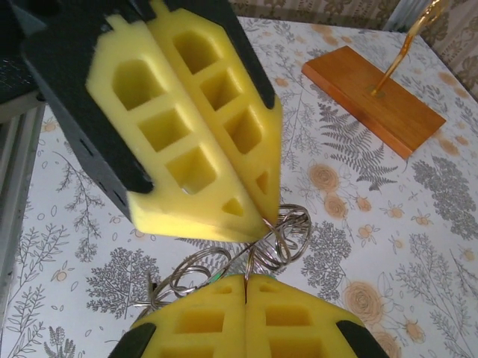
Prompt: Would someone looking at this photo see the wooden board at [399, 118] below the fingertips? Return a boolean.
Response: False

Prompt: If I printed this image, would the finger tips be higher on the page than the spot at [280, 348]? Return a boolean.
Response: True

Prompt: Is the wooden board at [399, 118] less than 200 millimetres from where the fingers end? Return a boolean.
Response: False

